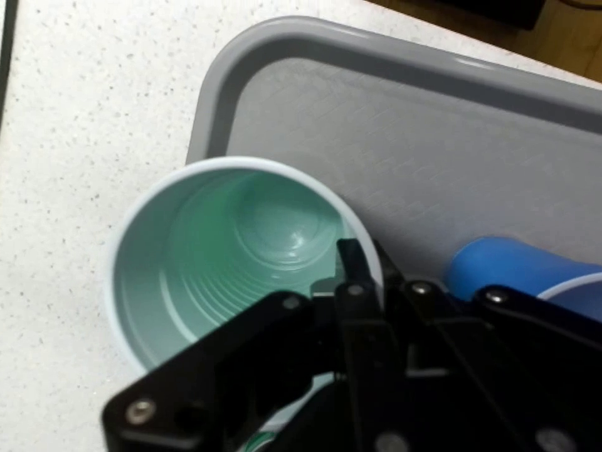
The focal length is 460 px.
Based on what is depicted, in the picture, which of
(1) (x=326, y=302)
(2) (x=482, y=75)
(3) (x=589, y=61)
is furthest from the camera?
(3) (x=589, y=61)

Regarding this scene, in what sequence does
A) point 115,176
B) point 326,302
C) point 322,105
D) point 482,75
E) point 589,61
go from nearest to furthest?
point 326,302 → point 482,75 → point 322,105 → point 115,176 → point 589,61

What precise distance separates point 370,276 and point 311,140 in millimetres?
153

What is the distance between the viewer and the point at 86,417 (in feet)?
1.115

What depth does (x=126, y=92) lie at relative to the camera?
281 mm

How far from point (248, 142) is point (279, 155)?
2.1cm

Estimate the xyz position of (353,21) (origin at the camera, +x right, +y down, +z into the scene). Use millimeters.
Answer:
(30, -118, 264)

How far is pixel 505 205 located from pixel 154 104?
22.4cm

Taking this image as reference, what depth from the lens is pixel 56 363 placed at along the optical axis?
33.0cm

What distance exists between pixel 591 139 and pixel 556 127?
0.021 metres

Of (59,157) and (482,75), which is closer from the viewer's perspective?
(482,75)

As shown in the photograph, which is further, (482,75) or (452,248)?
(452,248)

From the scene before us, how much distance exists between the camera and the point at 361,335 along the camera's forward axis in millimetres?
99

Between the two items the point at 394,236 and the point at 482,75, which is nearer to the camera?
the point at 482,75

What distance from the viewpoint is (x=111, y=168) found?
293 mm

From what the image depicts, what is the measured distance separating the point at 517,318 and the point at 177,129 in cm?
22.9

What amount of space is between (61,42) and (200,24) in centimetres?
9.0

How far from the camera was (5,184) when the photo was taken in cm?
30.1

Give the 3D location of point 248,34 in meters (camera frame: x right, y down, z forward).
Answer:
(-0.029, -0.107, 0.253)

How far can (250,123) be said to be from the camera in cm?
27.9

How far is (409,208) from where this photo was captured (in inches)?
11.24

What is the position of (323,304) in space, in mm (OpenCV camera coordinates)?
(6, 22, 130)

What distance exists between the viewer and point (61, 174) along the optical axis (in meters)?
0.297
